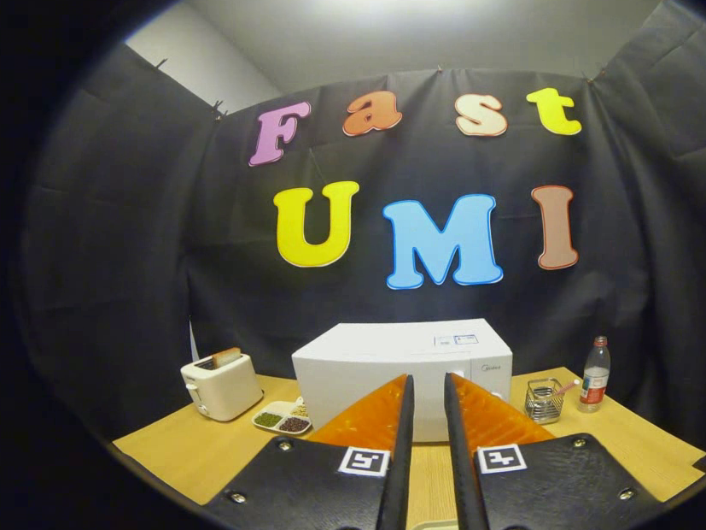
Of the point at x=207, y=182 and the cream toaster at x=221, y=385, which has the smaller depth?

the cream toaster at x=221, y=385

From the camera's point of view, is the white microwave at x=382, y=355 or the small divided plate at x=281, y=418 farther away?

the small divided plate

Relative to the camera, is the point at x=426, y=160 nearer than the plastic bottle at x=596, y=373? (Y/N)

N

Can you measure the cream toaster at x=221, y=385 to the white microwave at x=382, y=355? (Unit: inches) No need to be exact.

17 inches

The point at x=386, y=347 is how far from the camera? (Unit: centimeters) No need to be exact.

48 centimeters

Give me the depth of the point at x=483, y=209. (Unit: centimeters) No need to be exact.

73 centimeters

